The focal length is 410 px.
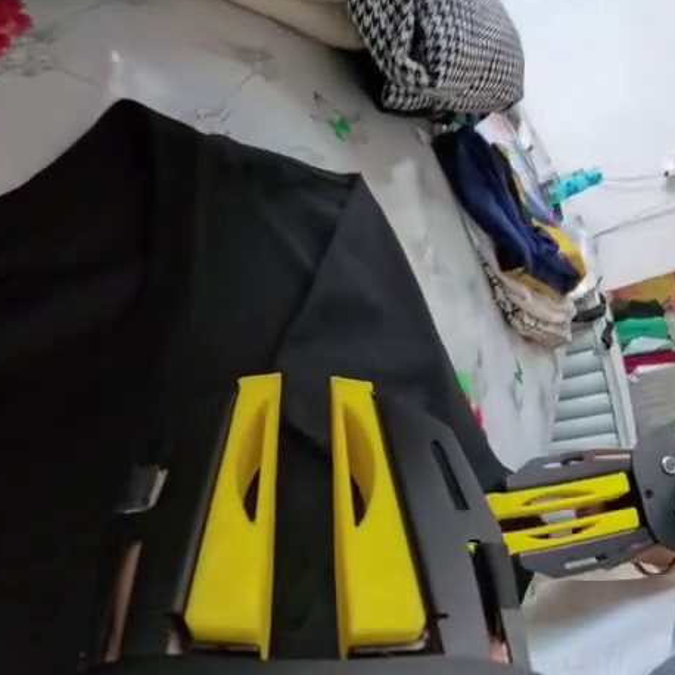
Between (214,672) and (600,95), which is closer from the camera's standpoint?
(214,672)

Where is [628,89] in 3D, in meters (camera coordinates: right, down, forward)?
(1.432, -1.258, 1.568)

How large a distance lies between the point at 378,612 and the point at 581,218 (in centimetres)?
229.6

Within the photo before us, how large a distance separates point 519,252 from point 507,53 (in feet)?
1.12

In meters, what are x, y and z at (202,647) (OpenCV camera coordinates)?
(-0.023, 0.052, 0.055)

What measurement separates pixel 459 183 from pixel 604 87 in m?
1.76

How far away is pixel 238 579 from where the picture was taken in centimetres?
6.4

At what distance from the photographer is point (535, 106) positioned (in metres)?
1.84

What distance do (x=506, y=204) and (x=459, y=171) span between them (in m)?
0.10

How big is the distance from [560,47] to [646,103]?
1.643 ft

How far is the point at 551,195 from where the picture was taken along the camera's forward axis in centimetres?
171.5

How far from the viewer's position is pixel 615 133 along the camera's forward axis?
167.7 centimetres

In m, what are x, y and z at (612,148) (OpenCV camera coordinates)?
(1.361, -0.967, 1.708)

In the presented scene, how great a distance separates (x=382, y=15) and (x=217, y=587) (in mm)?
545

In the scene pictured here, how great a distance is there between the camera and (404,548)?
0.238ft

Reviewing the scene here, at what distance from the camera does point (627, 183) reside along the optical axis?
1715 mm

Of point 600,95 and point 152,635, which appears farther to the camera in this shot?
point 600,95

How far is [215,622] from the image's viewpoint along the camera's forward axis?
57 mm

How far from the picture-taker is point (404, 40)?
0.42 metres

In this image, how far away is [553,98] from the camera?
1780 mm
